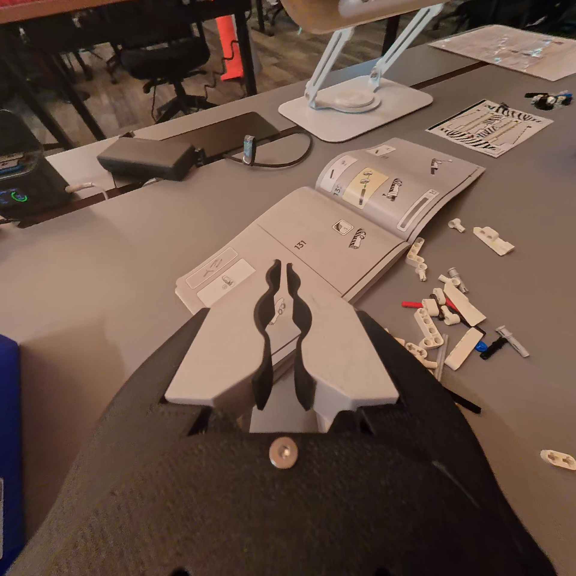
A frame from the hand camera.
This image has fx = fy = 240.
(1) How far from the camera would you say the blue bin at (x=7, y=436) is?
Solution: 159mm
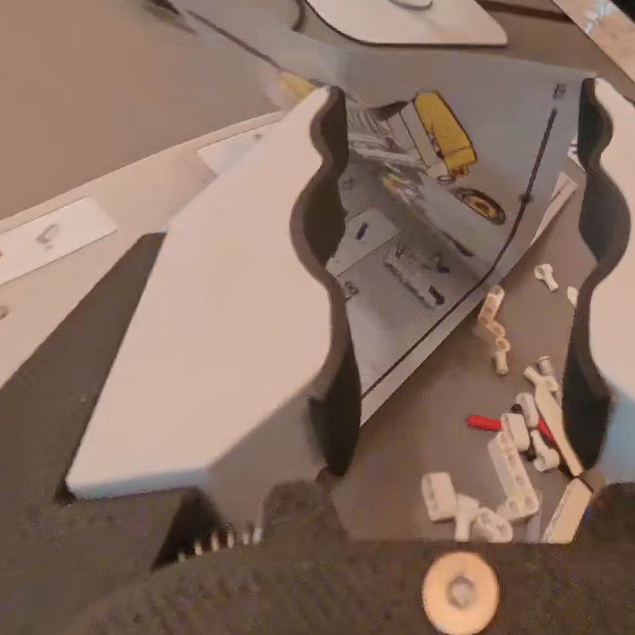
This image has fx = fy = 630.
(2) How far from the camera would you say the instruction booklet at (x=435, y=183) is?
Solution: 218mm
